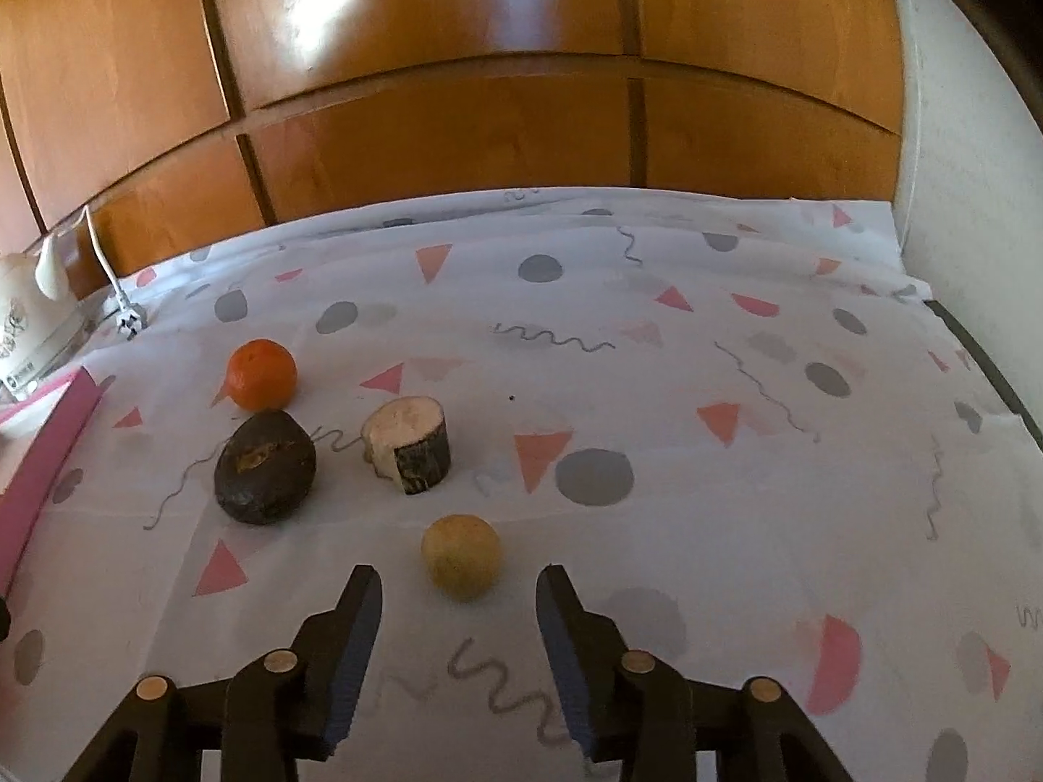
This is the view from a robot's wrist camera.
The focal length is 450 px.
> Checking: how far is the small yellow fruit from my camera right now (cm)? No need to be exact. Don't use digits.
thirteen centimetres
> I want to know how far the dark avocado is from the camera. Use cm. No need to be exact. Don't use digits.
sixteen centimetres
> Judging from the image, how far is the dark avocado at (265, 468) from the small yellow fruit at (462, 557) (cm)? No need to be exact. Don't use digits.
nine centimetres
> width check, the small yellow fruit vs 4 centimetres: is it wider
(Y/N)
N
